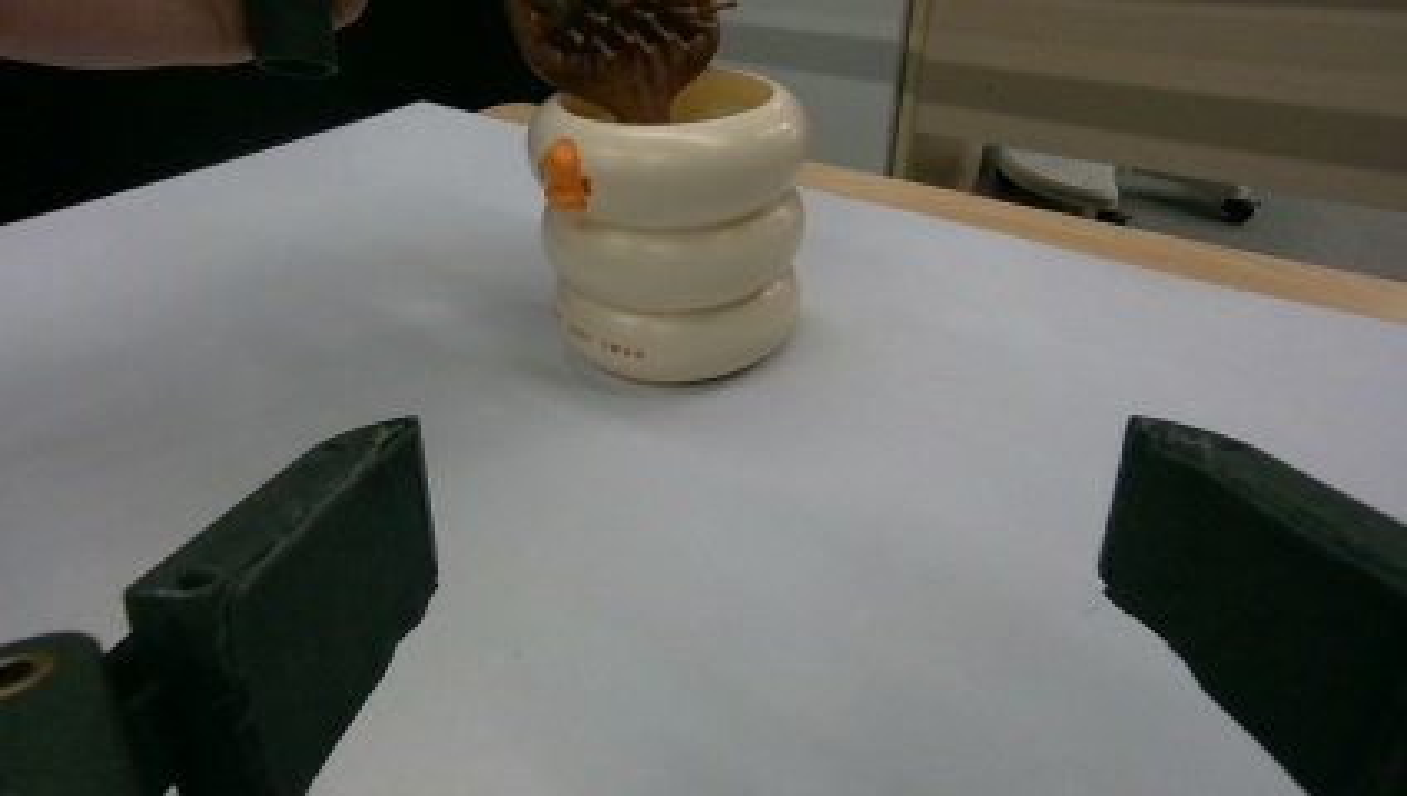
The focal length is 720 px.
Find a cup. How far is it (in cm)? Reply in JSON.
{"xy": [671, 230], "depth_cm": 24.4}
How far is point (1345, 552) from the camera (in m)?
0.064
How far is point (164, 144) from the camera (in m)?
0.745
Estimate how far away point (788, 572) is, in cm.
21.1
